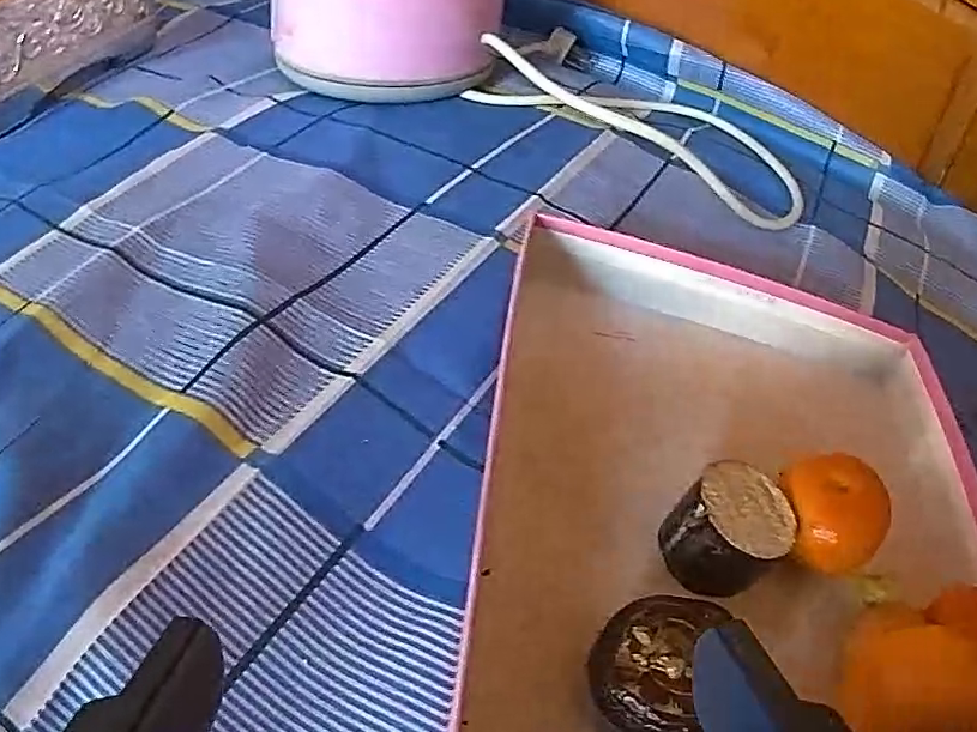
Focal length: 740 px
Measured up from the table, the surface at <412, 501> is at 0.0 cm.
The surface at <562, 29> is 2.0 cm above the table.
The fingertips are 6.1 cm off the table.
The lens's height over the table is 18.1 cm.
